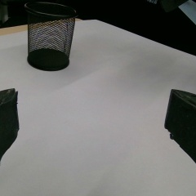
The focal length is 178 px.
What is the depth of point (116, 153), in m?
0.206
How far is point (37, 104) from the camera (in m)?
0.254
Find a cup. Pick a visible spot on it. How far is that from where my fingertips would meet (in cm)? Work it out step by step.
Where the fingertips would meet: at (96, 101), depth ≈ 11.2 cm
Cup: at (50, 37), depth ≈ 28.9 cm
Forward = object depth - fingertip depth = 28.9 - 11.2 = 17.7 cm
Right of the fingertips ≈ -5.8 cm
Down from the fingertips ≈ -10.2 cm
Straight-line distance = √(forward² + right² + down²) = √(17.7² + (-5.8)² + (-10.2)²) = 21.2 cm
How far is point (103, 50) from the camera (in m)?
0.440
